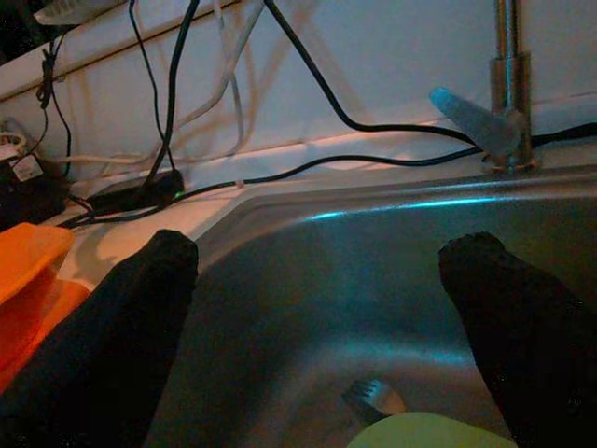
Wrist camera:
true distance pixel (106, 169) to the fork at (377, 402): 51.7 cm
